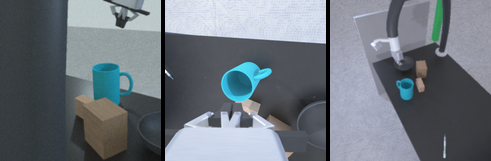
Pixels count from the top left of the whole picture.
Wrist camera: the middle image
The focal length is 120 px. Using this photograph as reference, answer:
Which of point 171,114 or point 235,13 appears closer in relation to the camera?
point 171,114

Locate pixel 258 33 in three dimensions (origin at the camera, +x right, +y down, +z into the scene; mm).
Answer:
(104, -379, 922)

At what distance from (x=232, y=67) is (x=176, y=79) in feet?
0.798

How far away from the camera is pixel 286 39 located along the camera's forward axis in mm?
883

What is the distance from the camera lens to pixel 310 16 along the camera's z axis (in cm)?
80.6

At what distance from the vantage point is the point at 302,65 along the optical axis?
0.997 feet

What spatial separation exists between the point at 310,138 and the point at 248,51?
29.9 cm

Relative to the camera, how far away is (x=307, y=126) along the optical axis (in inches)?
13.28

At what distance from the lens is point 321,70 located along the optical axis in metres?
0.296

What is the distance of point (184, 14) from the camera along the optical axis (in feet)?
3.430

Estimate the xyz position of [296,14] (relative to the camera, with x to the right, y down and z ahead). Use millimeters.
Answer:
(357, -462, 822)

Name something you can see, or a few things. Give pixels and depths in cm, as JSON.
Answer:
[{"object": "bowl", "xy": [325, 124], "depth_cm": 32.8}, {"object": "mug", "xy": [241, 82], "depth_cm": 35.9}, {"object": "box", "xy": [250, 106], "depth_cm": 33.9}]

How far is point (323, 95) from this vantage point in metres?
0.311

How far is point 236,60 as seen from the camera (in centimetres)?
34.9

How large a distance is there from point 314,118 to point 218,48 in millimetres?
348

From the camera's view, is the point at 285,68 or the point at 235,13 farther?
the point at 235,13

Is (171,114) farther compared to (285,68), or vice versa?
(171,114)

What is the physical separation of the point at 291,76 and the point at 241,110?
24.0 centimetres
